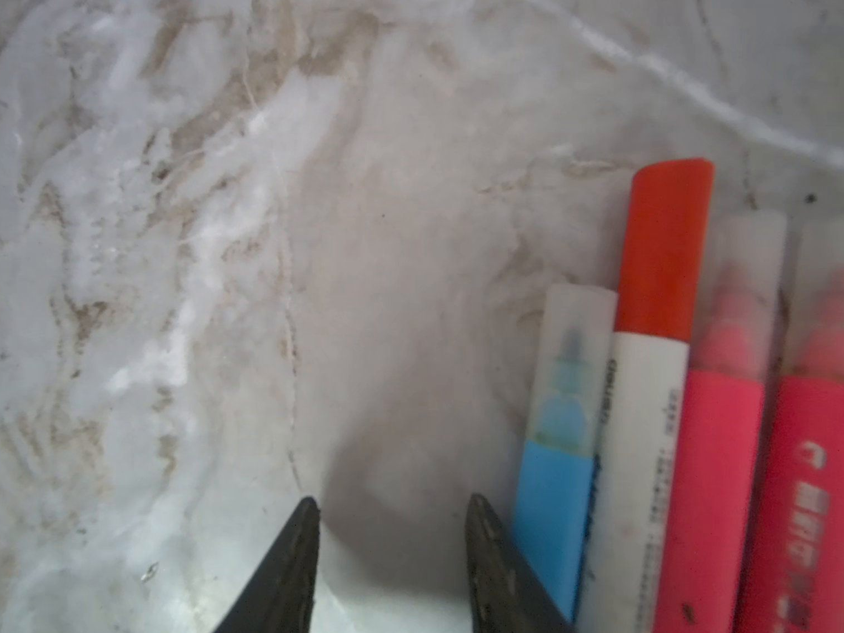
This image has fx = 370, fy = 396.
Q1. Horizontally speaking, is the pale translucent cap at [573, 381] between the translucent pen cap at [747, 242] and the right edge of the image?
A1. no

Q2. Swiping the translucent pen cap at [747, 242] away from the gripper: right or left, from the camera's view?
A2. right

